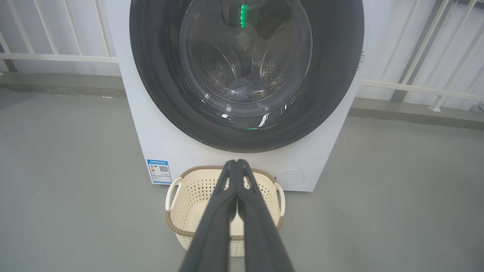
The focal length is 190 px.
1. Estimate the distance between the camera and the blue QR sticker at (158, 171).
Approximately 0.602 m.
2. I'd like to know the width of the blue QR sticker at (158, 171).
About 0.067 m.
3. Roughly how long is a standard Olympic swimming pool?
50 metres
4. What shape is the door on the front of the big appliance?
The door is round, with a wide dark ring around a clear centre.
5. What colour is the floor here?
Grey
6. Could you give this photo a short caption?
A gripper reaches toward a basket in front of a white front-loading washing machine.
